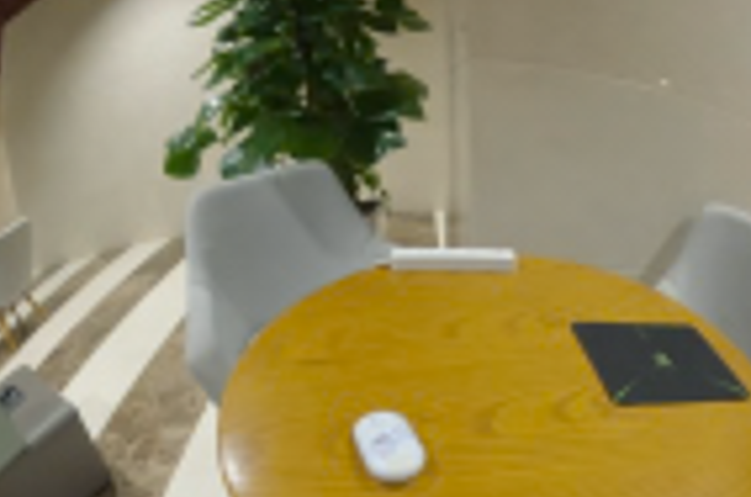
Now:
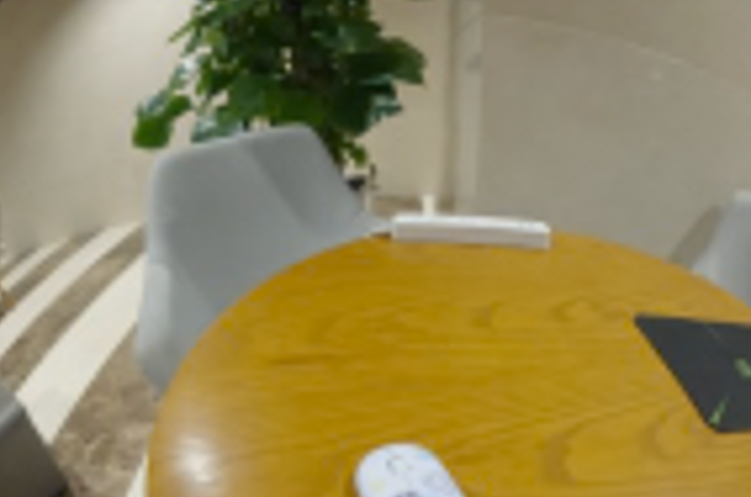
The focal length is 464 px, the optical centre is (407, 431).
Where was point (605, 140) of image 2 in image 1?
[581, 167]
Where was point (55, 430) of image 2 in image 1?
[98, 431]
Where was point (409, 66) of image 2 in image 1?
[411, 102]
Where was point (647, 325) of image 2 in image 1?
[581, 328]
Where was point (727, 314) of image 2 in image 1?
[661, 317]
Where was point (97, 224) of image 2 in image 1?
[125, 241]
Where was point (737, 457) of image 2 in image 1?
[633, 422]
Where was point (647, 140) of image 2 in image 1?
[620, 163]
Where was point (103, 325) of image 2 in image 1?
[138, 337]
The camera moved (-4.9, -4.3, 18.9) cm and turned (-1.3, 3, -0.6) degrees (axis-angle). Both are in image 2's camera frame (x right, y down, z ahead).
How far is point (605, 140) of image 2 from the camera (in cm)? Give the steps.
In image 1: (581, 167)
Lens distortion: too large to triangulate
Depth by eye ≈ 87.9 cm
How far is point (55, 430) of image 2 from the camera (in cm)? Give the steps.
In image 1: (98, 431)
Lens distortion: too large to triangulate
Depth by eye ≈ 146.4 cm
